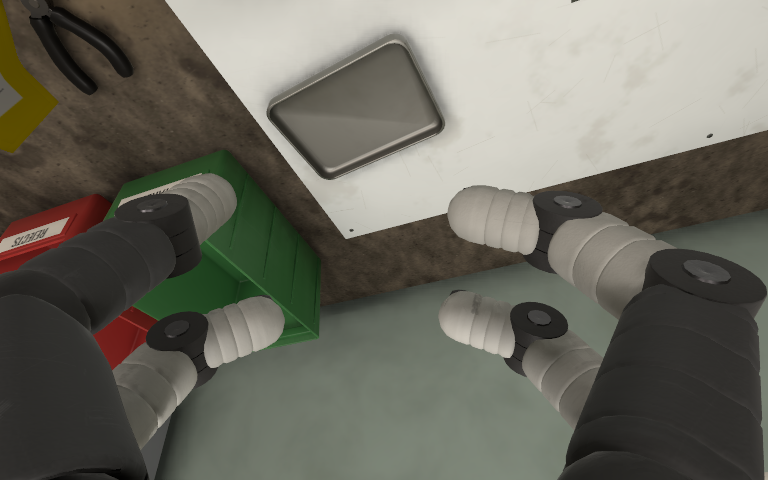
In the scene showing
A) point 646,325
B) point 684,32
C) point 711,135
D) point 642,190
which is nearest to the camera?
point 646,325

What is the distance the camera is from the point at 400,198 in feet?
1.687

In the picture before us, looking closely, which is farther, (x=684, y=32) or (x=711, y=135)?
(x=711, y=135)

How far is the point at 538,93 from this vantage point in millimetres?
405

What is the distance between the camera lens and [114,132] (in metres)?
0.423

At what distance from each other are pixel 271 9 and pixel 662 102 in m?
0.387

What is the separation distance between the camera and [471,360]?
596 millimetres

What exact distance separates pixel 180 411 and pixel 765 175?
3.064ft

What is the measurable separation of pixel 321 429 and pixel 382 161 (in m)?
0.410

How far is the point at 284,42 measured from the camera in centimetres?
35.6

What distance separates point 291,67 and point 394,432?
481 mm

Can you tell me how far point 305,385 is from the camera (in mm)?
664

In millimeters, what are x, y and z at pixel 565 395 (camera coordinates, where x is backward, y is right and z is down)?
(-102, 45, 39)

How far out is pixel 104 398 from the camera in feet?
0.178

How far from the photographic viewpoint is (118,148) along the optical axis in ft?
1.439

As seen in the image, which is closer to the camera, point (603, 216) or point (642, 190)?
point (603, 216)

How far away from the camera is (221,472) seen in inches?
24.70

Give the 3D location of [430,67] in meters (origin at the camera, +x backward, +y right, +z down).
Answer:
(-0.379, 0.043, -0.159)

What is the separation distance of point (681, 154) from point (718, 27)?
0.154m

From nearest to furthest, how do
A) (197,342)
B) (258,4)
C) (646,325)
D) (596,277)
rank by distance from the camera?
(646,325) → (596,277) → (197,342) → (258,4)

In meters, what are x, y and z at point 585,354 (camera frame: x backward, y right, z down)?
(-0.107, 0.052, 0.030)

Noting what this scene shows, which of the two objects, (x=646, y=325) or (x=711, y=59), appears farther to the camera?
(x=711, y=59)

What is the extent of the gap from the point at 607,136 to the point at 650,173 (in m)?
0.098
